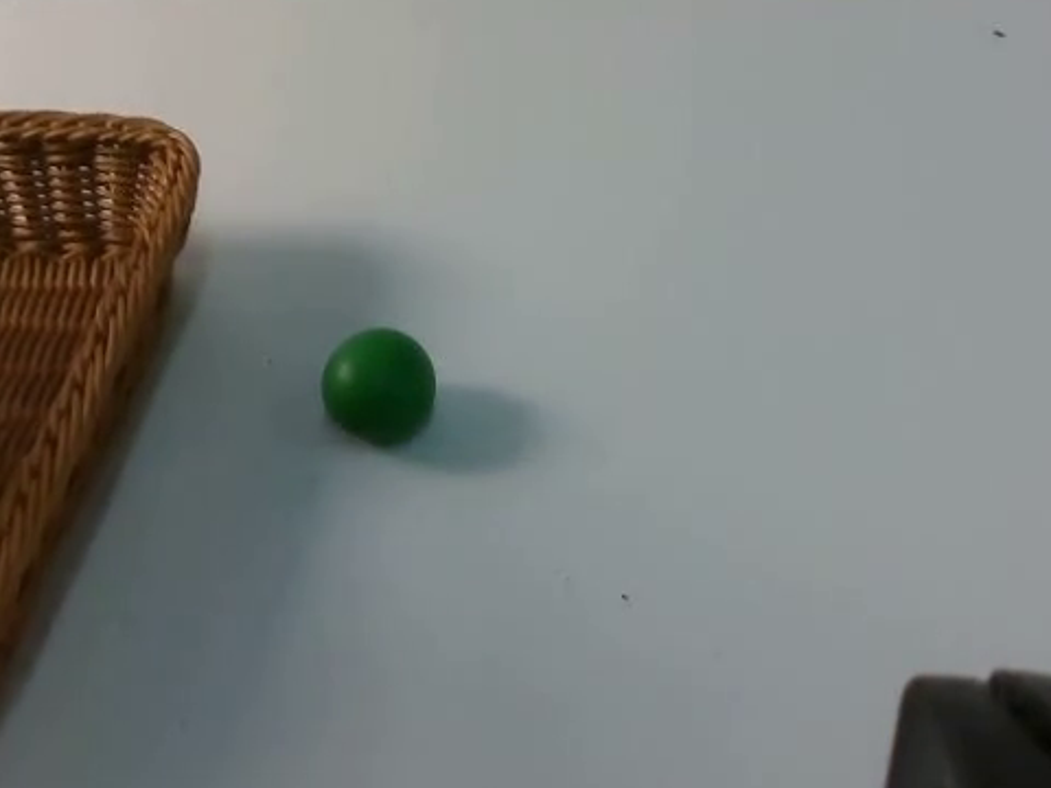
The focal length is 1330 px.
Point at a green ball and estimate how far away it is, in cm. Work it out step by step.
Position in the image: (377, 379)
Edges: (378, 329), (378, 443)
Span in pixels = 443 - 329 = 114 px
Real span ≈ 4.4 cm
Depth = focal length · real span / span in pixels = 1330 · 4.4 / 114 = 51.3 cm
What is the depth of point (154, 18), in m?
0.749
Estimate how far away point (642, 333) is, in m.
0.547
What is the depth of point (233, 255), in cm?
60.9
